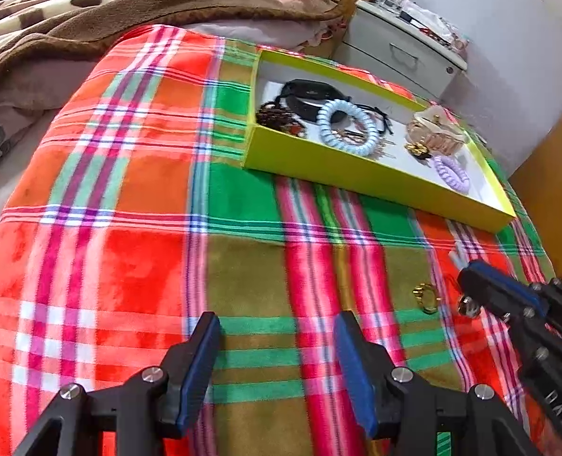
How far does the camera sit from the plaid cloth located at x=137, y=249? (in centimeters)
13.0 cm.
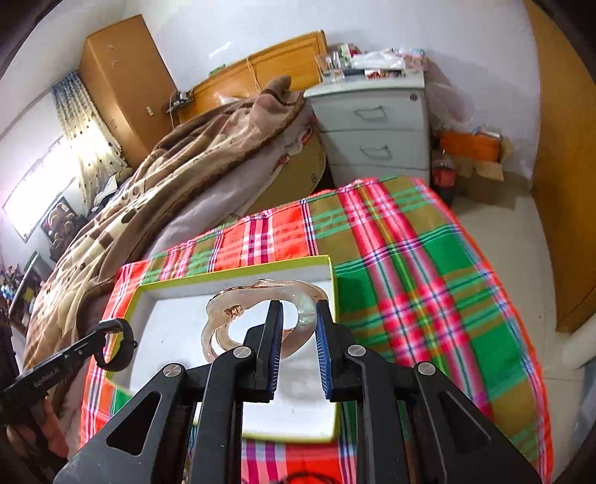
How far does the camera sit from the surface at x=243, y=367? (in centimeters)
7.2 cm.
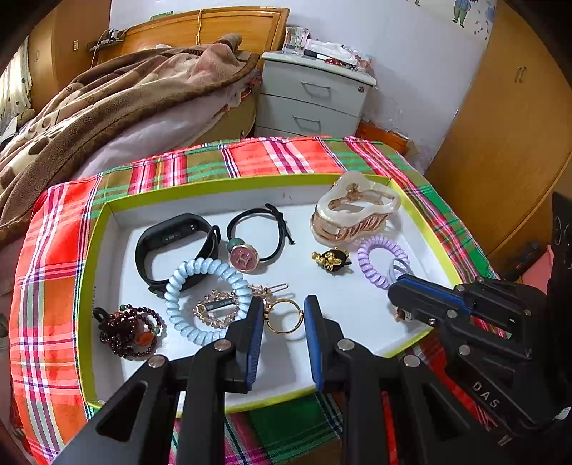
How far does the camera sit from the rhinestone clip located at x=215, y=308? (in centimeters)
13.0 cm.
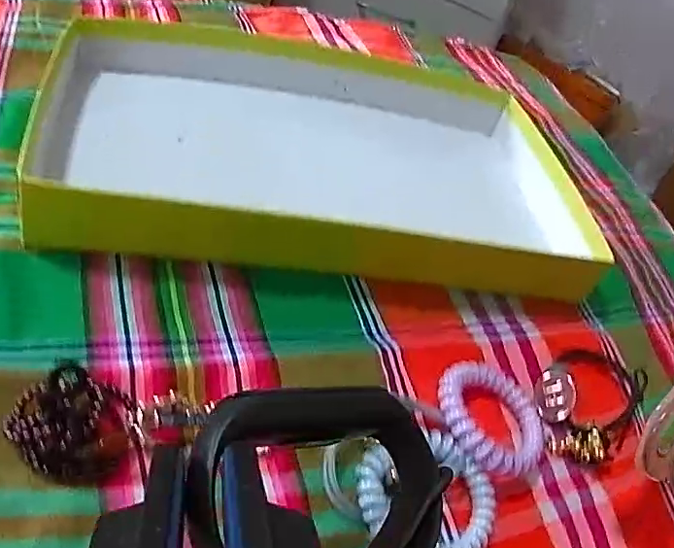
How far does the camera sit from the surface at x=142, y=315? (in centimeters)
20.9 cm.
